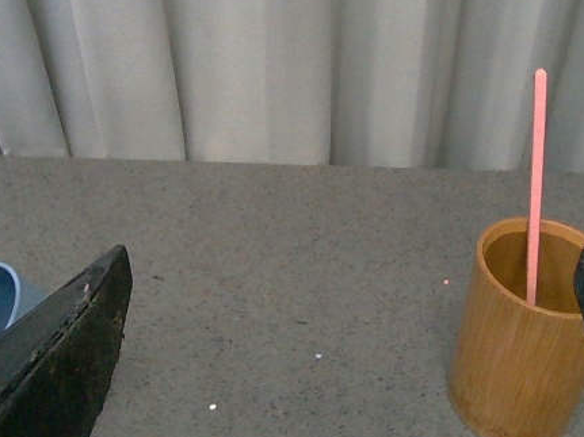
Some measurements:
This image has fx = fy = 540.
Wrist image vertical direction from the tool axis for the cup at pixel <522, 365>:
Down.
the cup at pixel <522, 365> horizontal side vs hand:
Right.
the cup at pixel <522, 365> distance along gripper axis:
12 cm.
